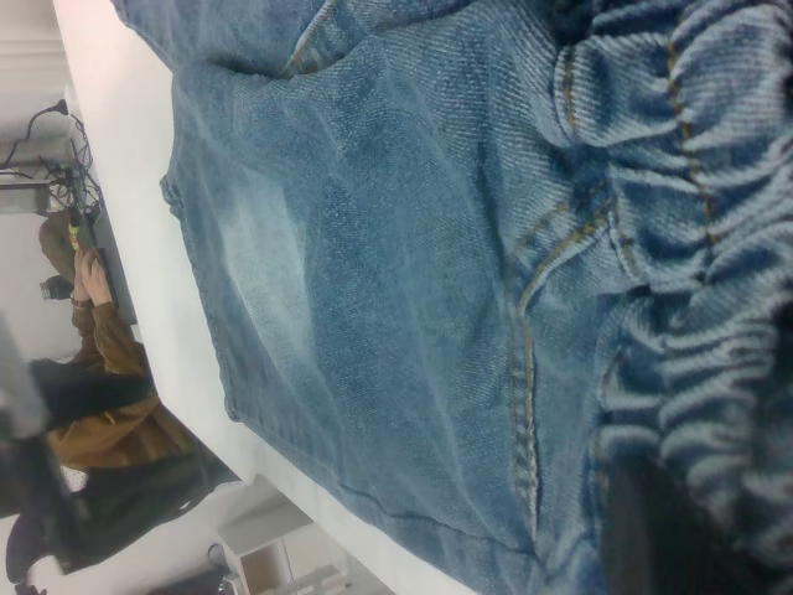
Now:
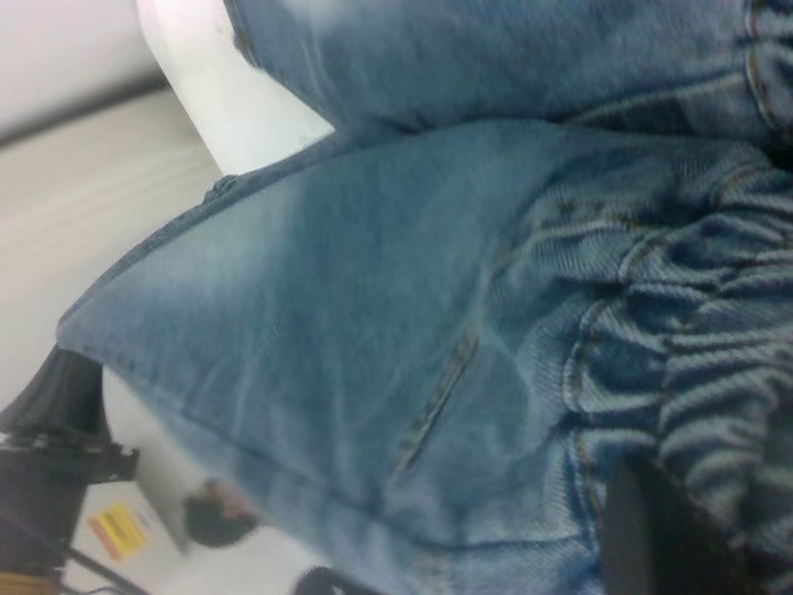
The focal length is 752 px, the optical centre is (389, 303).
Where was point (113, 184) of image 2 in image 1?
out of view
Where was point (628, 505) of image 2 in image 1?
on the gripper
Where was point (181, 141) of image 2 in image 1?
[36, 18]
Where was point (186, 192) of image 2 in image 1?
[25, 74]
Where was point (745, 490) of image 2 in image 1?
on the gripper
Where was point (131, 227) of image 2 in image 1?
out of view
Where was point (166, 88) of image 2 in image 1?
out of view
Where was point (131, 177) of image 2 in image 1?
out of view
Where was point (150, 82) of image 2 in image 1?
out of view
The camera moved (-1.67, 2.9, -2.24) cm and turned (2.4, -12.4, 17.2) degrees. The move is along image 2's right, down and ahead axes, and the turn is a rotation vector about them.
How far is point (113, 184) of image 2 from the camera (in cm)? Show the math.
Same point in image 1: out of view, so can't triangulate
Depth ~ 109.0 cm
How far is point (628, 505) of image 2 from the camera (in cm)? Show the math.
Same point in image 1: it moves with the camera, so can't triangulate
Depth ~ 10.4 cm
